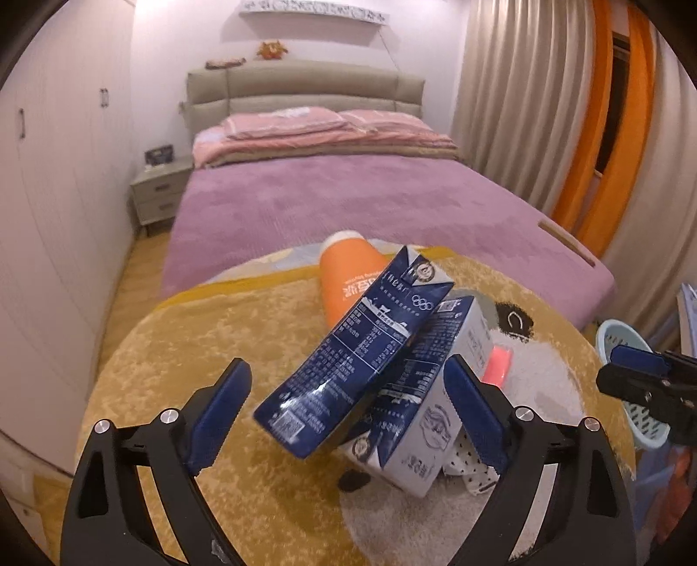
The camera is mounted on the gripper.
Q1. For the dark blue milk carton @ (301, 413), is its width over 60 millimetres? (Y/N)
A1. N

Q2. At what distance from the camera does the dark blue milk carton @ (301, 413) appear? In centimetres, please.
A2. 12.5 centimetres

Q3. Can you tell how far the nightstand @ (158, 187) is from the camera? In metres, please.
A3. 1.391 metres

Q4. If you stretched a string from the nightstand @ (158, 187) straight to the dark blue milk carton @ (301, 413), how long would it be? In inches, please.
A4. 76.3 inches

